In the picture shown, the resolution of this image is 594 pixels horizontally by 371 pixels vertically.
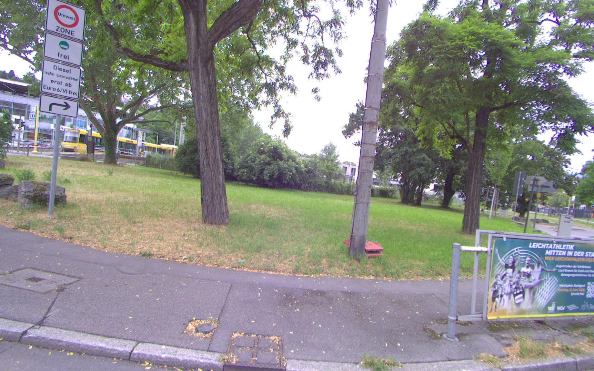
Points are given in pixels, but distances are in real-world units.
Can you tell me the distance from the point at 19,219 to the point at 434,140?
555 inches

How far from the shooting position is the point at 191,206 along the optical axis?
9388mm

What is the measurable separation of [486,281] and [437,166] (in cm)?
2086

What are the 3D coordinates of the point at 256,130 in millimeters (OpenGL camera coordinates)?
(-7137, 9275, -56073)

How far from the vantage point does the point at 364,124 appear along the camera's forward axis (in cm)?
564

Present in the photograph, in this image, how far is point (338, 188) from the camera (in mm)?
31708

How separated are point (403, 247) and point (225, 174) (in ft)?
13.9

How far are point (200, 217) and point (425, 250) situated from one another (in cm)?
526

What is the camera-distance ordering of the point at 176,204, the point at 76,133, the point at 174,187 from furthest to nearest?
the point at 76,133, the point at 174,187, the point at 176,204

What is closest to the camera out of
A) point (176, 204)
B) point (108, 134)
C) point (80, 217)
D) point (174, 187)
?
point (80, 217)

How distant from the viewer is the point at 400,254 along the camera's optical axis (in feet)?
20.1

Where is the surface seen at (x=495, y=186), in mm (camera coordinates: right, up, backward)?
(16663, -125, -26699)

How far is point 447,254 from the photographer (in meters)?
6.69

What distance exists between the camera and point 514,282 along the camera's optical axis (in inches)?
140

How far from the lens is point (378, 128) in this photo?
565 centimetres

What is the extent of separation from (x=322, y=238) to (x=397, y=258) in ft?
6.11

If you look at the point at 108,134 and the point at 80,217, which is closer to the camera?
the point at 80,217

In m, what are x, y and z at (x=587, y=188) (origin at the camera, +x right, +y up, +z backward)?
(41.68, -0.40, -45.59)

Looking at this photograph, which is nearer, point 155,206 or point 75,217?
point 75,217

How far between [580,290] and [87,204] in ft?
31.0

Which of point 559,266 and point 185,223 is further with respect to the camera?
point 185,223

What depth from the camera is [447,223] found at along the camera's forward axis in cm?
1349

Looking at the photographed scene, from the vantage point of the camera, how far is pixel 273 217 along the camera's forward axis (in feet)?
30.5
